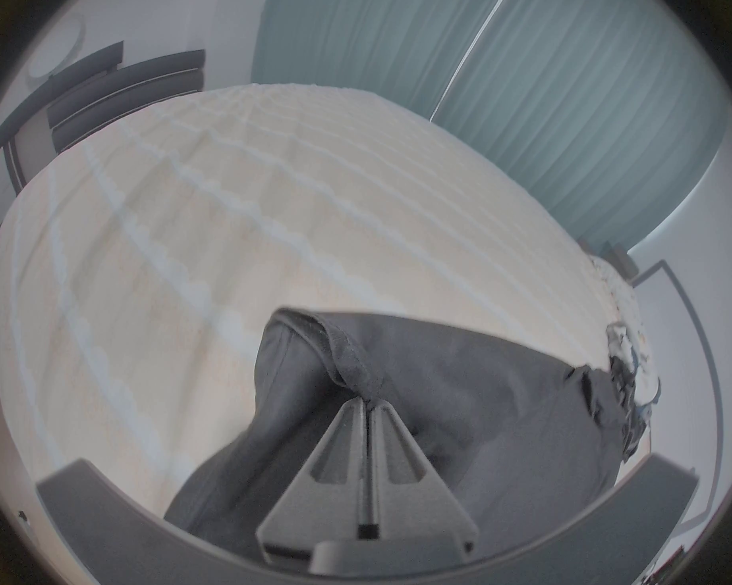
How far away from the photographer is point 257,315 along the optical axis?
0.113 meters

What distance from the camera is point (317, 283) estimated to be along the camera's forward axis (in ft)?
0.453

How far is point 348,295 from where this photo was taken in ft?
0.465

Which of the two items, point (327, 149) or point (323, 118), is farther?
point (323, 118)

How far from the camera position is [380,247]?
17.9 centimetres

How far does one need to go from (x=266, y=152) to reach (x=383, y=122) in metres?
0.407

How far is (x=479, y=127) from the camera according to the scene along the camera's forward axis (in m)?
0.953

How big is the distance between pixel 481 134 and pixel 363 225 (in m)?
1.400

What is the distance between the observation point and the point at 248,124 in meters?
0.231

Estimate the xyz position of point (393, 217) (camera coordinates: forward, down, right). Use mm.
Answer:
(211, -80, 29)

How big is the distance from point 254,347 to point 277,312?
24mm

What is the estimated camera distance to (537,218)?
56.0 centimetres

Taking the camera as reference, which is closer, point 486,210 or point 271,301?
point 271,301

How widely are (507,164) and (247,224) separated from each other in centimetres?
151.7

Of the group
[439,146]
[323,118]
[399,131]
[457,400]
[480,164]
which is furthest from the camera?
[480,164]

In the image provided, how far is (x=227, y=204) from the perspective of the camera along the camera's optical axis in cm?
14.6

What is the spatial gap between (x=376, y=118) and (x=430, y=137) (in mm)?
205

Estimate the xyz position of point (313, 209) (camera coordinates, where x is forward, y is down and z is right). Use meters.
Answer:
(0.175, -0.074, -0.047)

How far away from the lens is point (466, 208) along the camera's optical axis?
1.007 ft

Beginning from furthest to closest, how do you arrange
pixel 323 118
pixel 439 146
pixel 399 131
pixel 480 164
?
pixel 480 164 → pixel 439 146 → pixel 399 131 → pixel 323 118

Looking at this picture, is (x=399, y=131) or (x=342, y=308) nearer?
(x=342, y=308)

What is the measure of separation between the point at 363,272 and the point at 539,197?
61.78 inches

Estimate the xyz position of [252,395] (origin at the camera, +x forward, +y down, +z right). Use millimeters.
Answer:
(91, 53, -59)
